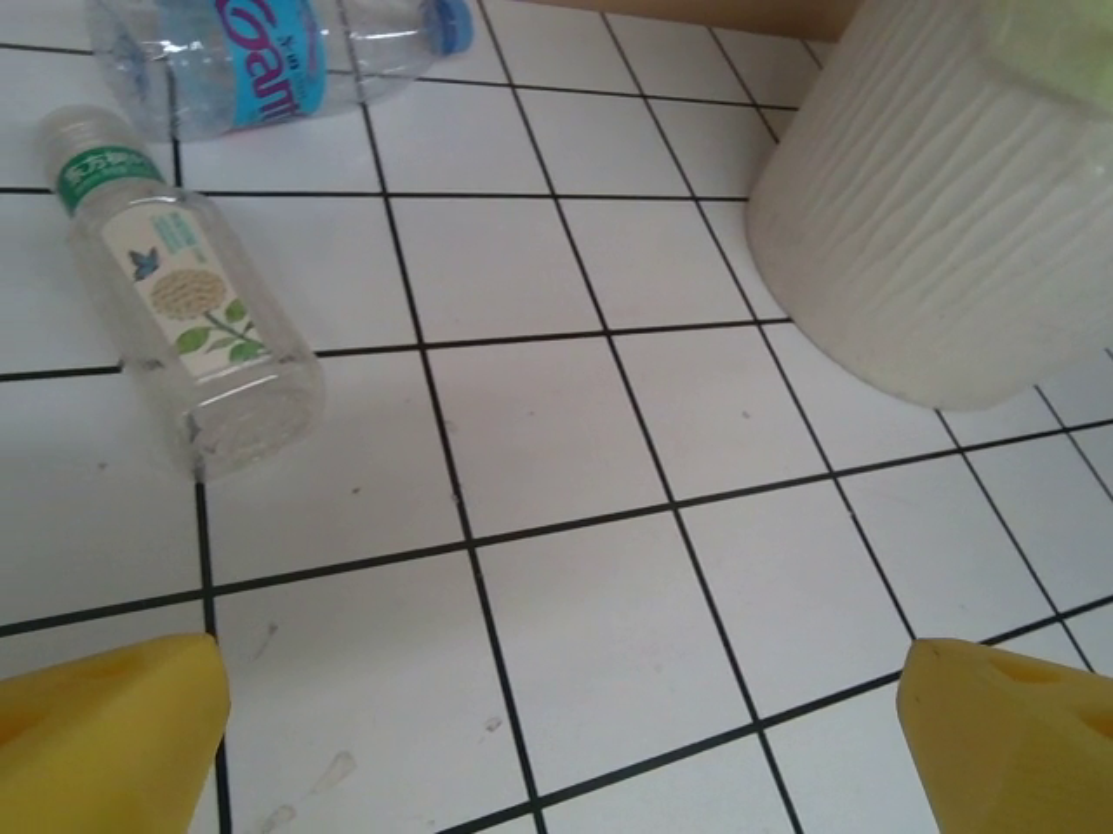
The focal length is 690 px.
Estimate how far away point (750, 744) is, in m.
0.279
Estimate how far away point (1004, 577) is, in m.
0.362
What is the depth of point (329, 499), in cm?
27.8
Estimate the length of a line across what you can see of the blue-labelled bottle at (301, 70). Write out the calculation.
Real size ≈ 17.7 cm
Opposite edges: (103, 70), (426, 70)
Size in pixels = 426 - 103 = 323 px
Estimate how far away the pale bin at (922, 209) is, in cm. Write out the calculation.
Real size ≈ 17.3 cm
Opposite edges: (863, 380), (1039, 88)
Size in pixels = sqrt((1039 - 863)^2 + (380 - 88)^2) = 341 px
Distance from the camera = focal length * real size / size in pixels = 690 * 17.3 / 341 = 35.0 cm
